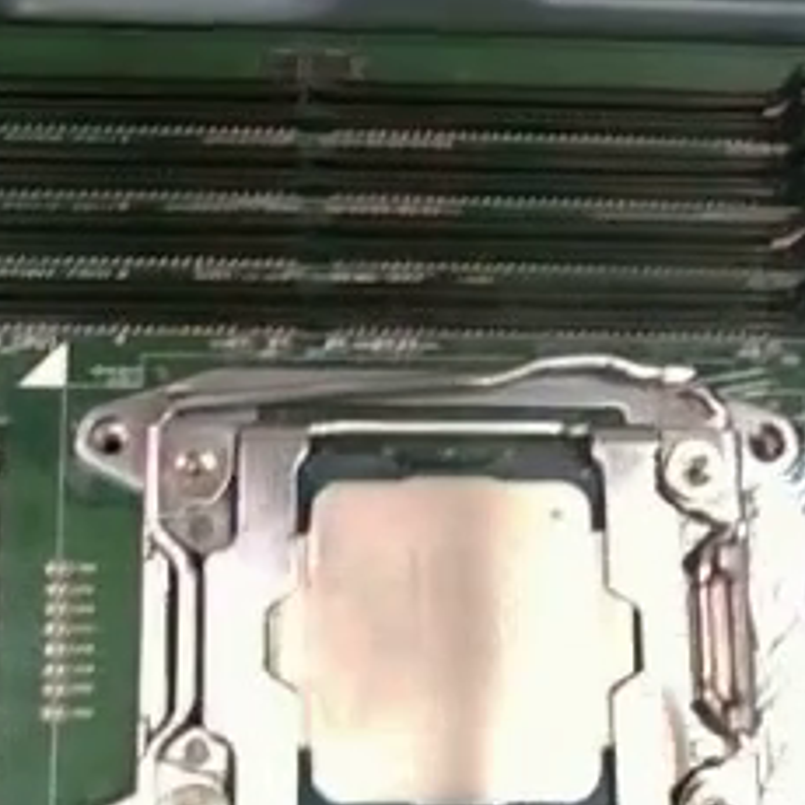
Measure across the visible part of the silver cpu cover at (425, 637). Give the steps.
Real size ≈ 8.3 cm
Edge pixels: (145, 637), (750, 637)
Apparent size = 750 - 145 = 605 px
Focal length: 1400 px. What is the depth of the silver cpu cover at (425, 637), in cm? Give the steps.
Depth = focal length · real size / apparent size = 1400 · 8.3 / 605 = 19.2 cm
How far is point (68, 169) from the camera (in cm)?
20.0
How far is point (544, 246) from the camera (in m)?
0.203
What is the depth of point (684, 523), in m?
0.195
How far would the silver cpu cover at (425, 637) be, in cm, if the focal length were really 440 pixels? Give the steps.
Depth = focal length · real size / apparent size = 440 · 8.3 / 605 = 6.0 cm
